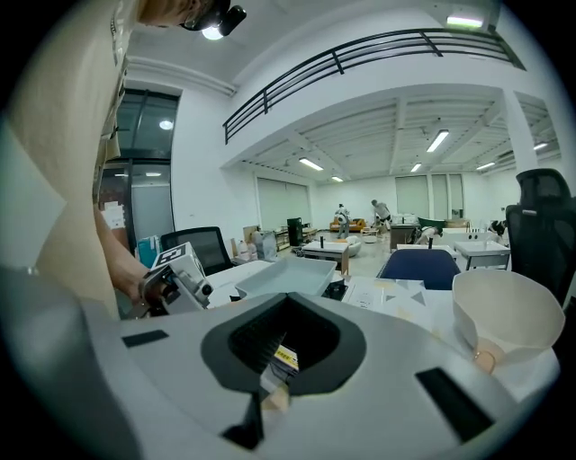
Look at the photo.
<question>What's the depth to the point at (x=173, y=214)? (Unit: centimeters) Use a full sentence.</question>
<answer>The distance from the camera to the point at (x=173, y=214) is 245.7 centimeters.</answer>
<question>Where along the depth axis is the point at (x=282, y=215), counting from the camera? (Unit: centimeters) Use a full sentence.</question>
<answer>The estimated depth of the point at (x=282, y=215) from the camera is 521.9 centimeters.</answer>
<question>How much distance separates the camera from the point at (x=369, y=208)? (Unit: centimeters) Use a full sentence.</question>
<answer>Seen from the camera, the point at (x=369, y=208) lies at a depth of 547.8 centimeters.</answer>
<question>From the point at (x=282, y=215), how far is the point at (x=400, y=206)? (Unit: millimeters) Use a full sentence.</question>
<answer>distance from the point at (x=282, y=215) to the point at (x=400, y=206) is roughly 4914 millimeters</answer>
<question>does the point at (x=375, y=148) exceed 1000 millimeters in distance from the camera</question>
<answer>Yes</answer>
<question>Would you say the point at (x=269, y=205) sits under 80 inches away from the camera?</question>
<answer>No</answer>
